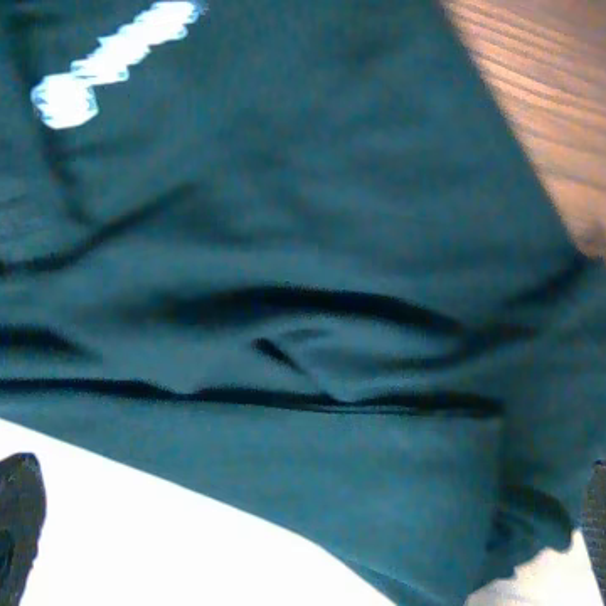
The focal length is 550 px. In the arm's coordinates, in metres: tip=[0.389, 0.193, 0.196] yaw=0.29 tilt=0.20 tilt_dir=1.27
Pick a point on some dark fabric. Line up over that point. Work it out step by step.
Dark fabric: pixel (248, 283)
Spot straight below the gripper: (273, 265)
Offset right in the picture: about -0.013 m
Offset up in the picture: about -0.010 m
Picture right, in the arm's axes = (cos(yaw), sin(yaw)) = (cos(0.29), sin(0.29)) = (0.958, 0.286)
Picture up, in the arm's axes = (-sin(yaw), cos(yaw)) = (-0.286, 0.958)
Move = offset right * picture right + offset up * picture up = -0.013 * (0.958, 0.286) + (-0.010) * (-0.286, 0.958) = (-0.010, -0.013) m
New position = tip + move = (0.389, 0.193) + (-0.010, -0.013) = (0.379, 0.180) m
Distance to move = sqrt((-0.010)^2 + (-0.013)^2) = 0.016 m
Already lined up (within 0.02 m)? 0.016 < 0.02, so yes
